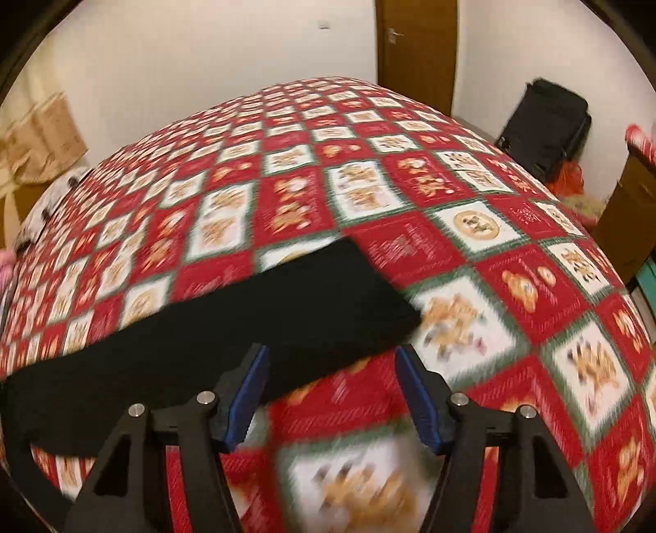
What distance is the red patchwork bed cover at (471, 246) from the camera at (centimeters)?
21.8
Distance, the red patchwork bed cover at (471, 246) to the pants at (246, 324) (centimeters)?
22.0
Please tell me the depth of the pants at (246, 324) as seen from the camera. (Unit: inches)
7.8
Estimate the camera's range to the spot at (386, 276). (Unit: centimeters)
21.2
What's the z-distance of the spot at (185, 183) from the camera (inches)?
15.3
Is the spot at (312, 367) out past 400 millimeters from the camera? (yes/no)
no
